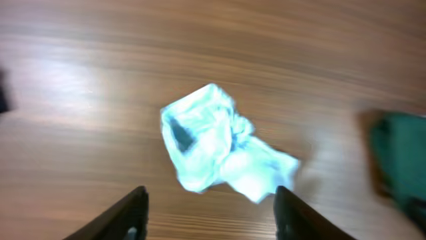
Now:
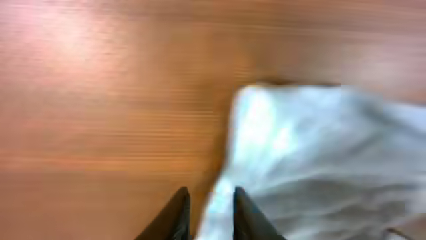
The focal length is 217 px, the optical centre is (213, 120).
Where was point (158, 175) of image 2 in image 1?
[93, 135]
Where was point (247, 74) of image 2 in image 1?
[133, 93]
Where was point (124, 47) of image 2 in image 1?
[87, 81]
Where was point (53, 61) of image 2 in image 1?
[60, 85]
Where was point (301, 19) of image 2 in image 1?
[153, 74]
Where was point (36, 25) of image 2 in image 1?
[58, 73]
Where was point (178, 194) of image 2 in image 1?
on the gripper
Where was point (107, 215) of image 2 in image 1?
[66, 154]
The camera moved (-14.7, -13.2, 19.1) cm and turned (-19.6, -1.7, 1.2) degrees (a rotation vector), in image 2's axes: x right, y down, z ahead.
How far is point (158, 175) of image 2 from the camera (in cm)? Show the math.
Same point in image 1: (93, 135)
Lens distortion: small
With the camera's turn undone = (93, 135) rotated by (19.6, 1.7, -1.2) degrees = (97, 62)
Disparity in y = 62 - 175 = -113 px
Pixels from centre = 62 - 120 = -58 px
Depth = (focal length * move down - pixels from centre * move ahead) / disparity = (217 * (-13.2) - (-58) * 19.1) / (-113) = (-2864.4 - (-1107.8)) / (-113) = -1756.6 / (-113) = 15.5 cm
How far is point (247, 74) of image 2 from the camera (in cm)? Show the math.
Same point in image 1: (133, 93)
Lens distortion: small
With the camera's turn undone = (133, 93) rotated by (19.6, 1.7, -1.2) degrees = (131, 14)
Disparity in x = 131 - 247 = -116 px
Pixels from centre = 131 - 213 = -82 px
Depth = (focal length * move right - pixels from centre * move ahead) / disparity = (217 * (-14.7) - (-82) * 19.1) / (-116) = (-3189.9 - (-1566.2)) / (-116) = -1623.7 / (-116) = 14.0 cm
